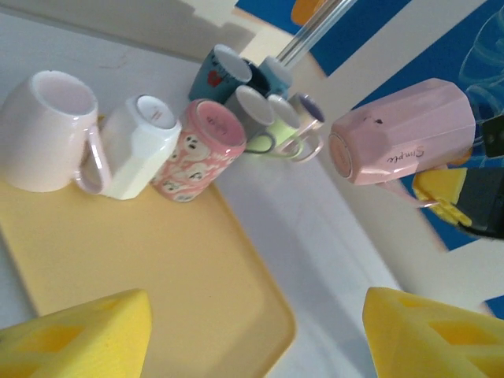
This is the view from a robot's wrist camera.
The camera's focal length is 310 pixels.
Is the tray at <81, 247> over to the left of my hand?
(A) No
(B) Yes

B

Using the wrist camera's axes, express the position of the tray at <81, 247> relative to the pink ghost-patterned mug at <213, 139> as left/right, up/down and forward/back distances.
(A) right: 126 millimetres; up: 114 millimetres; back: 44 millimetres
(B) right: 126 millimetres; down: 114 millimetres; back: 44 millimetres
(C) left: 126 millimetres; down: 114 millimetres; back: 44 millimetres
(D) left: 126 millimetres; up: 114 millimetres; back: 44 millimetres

C

